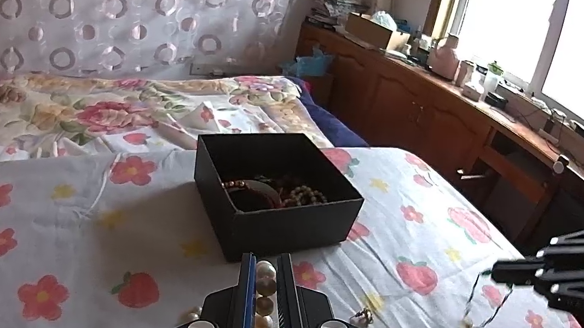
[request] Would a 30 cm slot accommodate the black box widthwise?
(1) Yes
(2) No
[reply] (1)
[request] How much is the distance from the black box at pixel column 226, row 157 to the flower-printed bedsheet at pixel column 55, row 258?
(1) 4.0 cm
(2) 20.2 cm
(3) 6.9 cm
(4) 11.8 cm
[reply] (2)
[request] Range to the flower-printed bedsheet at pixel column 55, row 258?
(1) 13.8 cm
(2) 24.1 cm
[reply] (2)
